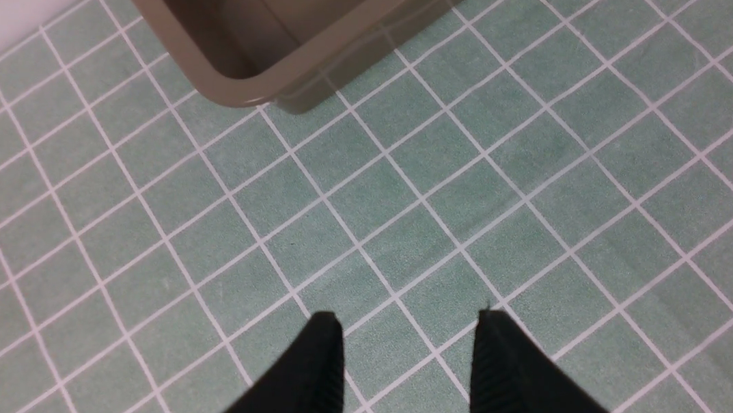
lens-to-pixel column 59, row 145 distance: 43 cm
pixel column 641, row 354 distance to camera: 33 cm
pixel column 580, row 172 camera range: 36 cm
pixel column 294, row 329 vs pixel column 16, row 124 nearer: Pixel column 294, row 329
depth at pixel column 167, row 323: 38 cm
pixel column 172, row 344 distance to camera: 38 cm
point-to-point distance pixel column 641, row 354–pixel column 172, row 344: 27 cm
